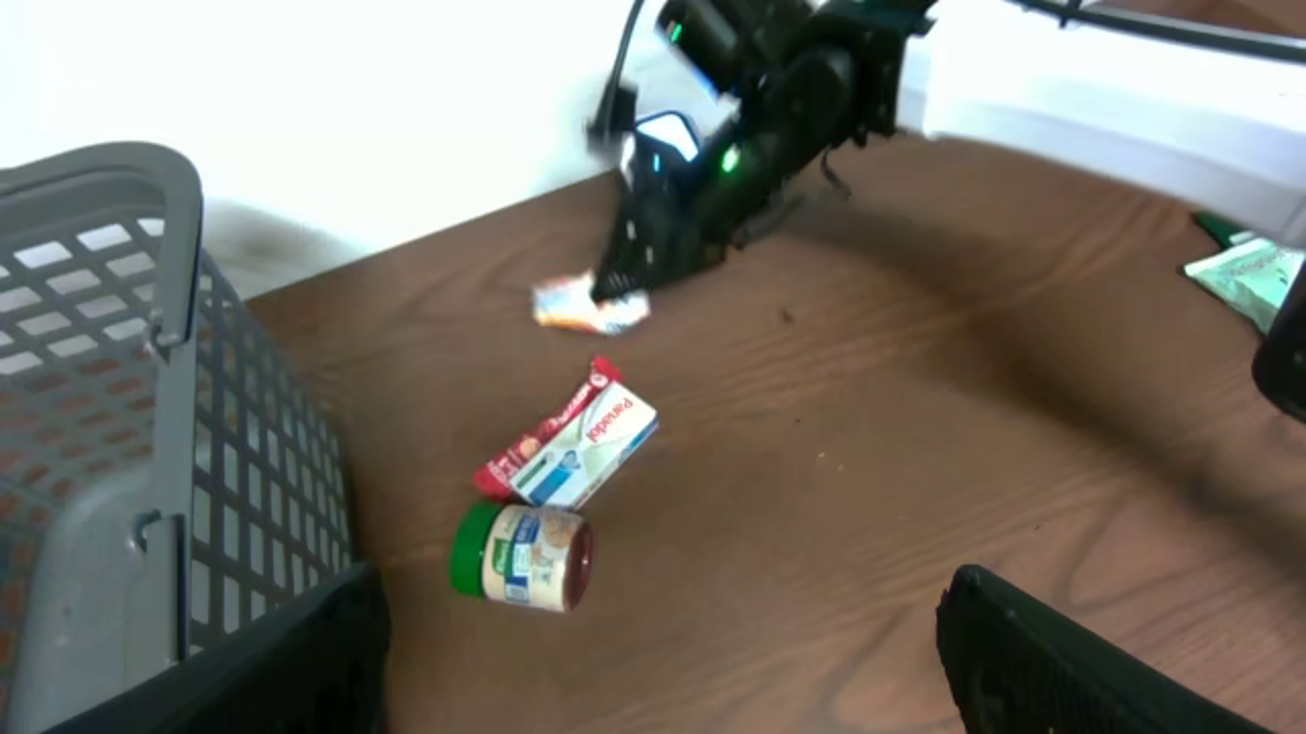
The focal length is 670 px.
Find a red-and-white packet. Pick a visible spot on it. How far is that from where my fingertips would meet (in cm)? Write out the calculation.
Where the fingertips would meet: pixel (652, 602), depth ≈ 9.5 cm
Red-and-white packet: pixel (492, 478), depth ≈ 53.9 cm
Forward = object depth - fingertip depth = 53.9 - 9.5 = 44.4 cm
Right of the fingertips ≈ -13.5 cm
Down from the fingertips ≈ 5.6 cm
Distance = √(forward² + right² + down²) = √(44.4² + (-13.5)² + 5.6²) = 46.7 cm
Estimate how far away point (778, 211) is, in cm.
69.1
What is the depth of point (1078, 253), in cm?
62.8
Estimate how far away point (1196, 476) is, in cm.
50.3
